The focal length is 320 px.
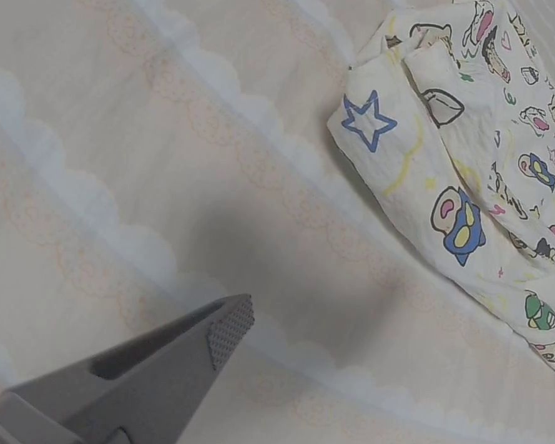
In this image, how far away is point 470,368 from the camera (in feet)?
0.62

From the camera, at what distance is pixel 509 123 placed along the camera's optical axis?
0.729ft

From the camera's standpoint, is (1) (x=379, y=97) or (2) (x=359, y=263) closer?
(1) (x=379, y=97)

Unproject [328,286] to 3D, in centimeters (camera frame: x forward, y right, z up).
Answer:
(16.0, 2.3, -3.1)

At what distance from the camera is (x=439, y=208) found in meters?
0.14

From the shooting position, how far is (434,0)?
0.20m

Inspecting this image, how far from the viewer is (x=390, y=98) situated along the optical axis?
0.12 m

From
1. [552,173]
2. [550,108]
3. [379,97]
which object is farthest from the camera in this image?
[550,108]

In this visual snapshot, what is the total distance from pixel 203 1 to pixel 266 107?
0.212 ft

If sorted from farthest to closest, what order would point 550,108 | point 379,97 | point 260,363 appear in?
1. point 550,108
2. point 260,363
3. point 379,97

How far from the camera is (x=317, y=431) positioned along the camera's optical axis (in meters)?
0.15

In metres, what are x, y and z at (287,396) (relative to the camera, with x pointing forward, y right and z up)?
(0.149, 0.000, -0.079)

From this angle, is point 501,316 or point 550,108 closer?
point 501,316

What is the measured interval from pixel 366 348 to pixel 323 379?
1.09 inches

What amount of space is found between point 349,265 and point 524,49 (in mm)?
321

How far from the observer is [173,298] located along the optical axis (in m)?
0.14

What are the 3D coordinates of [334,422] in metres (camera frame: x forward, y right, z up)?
(0.155, 0.021, -0.100)

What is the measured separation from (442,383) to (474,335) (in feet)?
0.14

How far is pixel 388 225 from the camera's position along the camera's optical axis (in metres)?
0.17

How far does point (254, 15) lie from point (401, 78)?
0.09 m

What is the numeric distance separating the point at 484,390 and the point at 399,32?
9.89 inches

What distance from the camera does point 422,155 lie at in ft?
0.43

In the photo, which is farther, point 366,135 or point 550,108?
point 550,108
